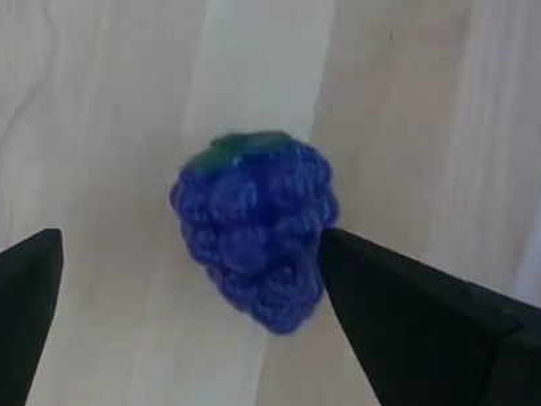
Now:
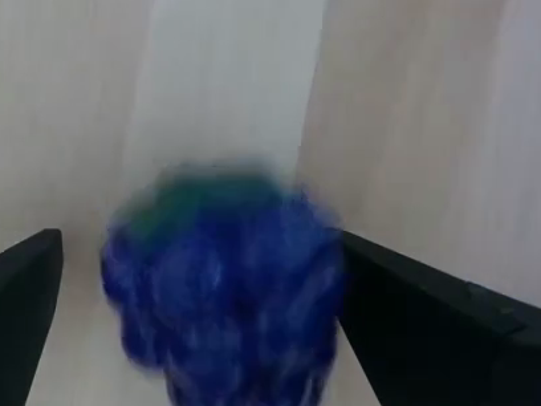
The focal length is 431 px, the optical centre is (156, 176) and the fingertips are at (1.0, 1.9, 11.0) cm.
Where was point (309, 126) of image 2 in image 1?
[319, 113]
